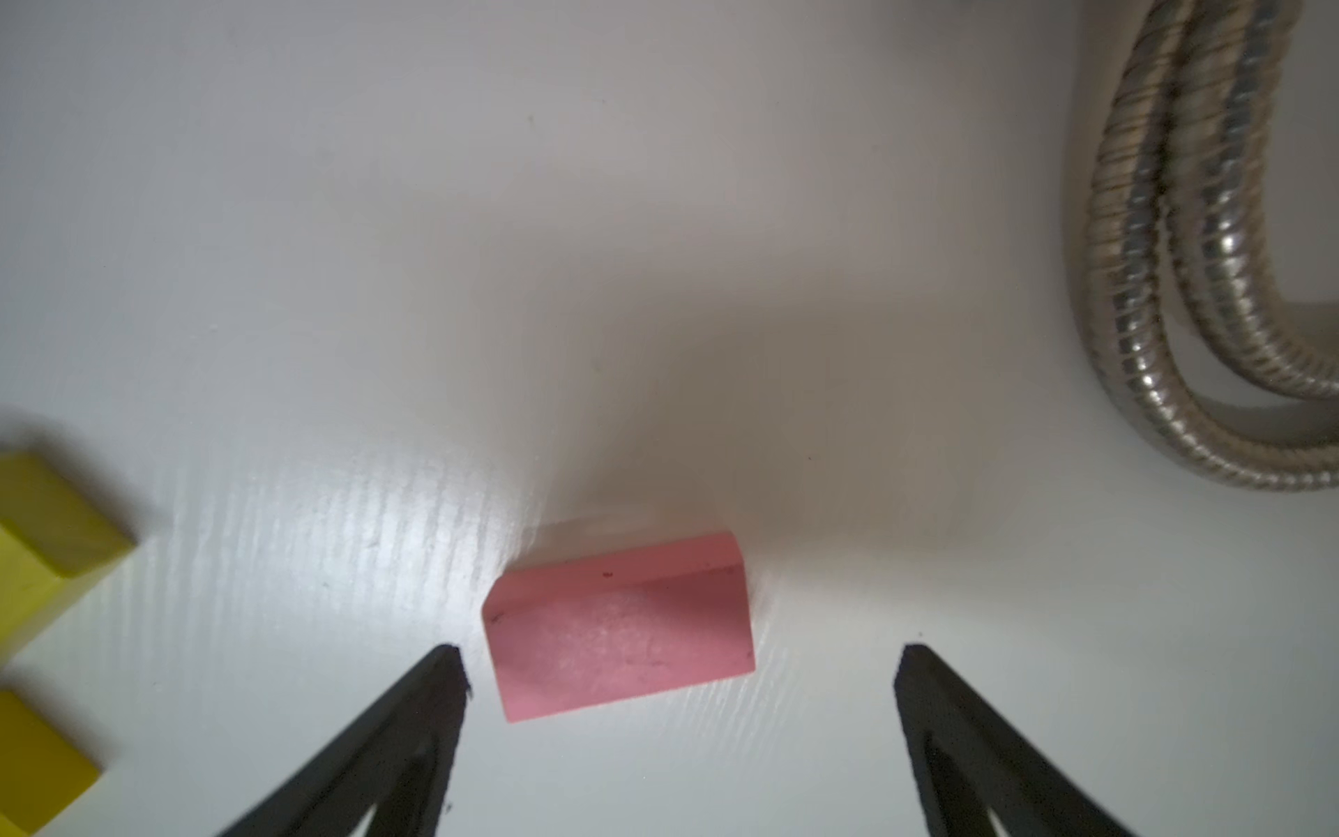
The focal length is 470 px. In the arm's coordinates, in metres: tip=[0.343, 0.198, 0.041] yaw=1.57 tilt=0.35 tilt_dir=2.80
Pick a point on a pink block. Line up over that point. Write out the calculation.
Pink block: pixel (619, 627)
Going straight down, the gripper lands at: (666, 642)
Gap right in the image ≈ -0.011 m
Gap up in the image ≈ 0.004 m
Image right, in the arm's axes = (cos(yaw), sin(yaw)) = (cos(1.57), sin(1.57)) = (0.001, 1.000)
Image up, in the arm's axes = (-sin(yaw), cos(yaw)) = (-1.000, 0.001)
Move = gap right × image right + gap up × image up = -0.011 × (0.001, 1.000) + 0.004 × (-1.000, 0.001) = (-0.004, -0.011) m
Target = tip + move = (0.343, 0.198) + (-0.004, -0.011) = (0.339, 0.187) m
Distance to move = √((-0.004)² + (-0.011)²) = 0.012 m
Lined up before the move (within 0.02 m)? 0.012 < 0.02, so yes
